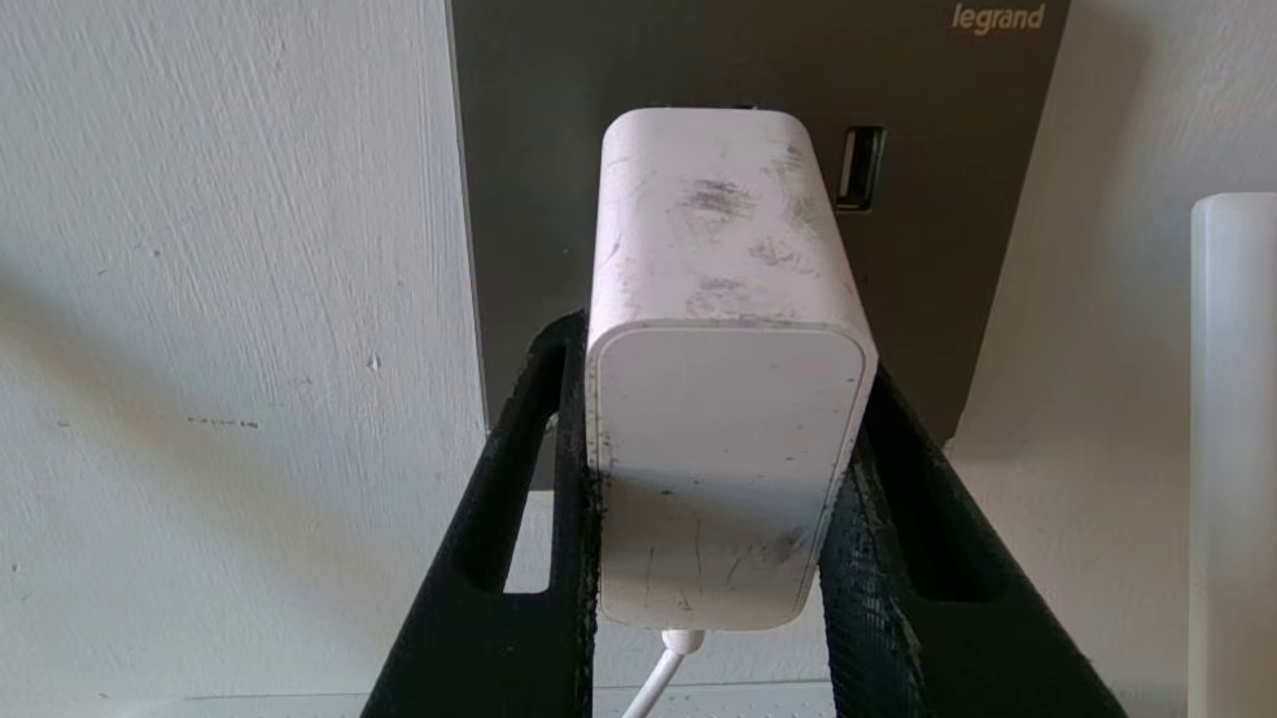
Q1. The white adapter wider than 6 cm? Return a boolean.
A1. false

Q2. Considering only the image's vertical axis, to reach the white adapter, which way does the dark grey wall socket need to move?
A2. down

